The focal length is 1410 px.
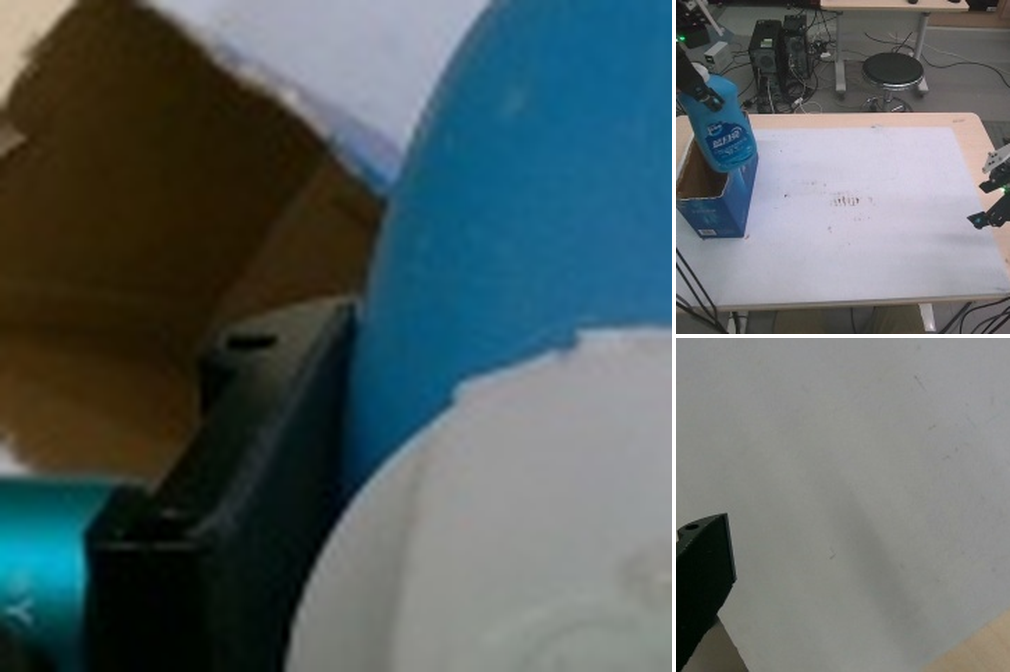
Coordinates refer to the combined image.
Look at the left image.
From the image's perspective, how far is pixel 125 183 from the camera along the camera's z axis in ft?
1.30

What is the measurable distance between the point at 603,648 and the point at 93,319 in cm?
37.9

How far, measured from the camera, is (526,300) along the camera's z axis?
0.09 metres

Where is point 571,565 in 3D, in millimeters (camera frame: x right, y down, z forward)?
(10, 10, 60)

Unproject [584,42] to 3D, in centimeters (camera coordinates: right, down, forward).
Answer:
(1.7, -2.0, 9.3)

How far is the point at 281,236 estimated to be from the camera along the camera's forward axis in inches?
18.88

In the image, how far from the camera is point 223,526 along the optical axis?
0.08m

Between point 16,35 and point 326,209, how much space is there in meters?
0.15

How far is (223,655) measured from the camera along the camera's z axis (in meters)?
0.08

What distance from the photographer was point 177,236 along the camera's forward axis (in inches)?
17.08

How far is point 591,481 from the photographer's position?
63 mm

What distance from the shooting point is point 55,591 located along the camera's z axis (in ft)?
0.28

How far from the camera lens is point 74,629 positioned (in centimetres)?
8.4

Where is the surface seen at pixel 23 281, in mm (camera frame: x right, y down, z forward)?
(-79, -14, 388)
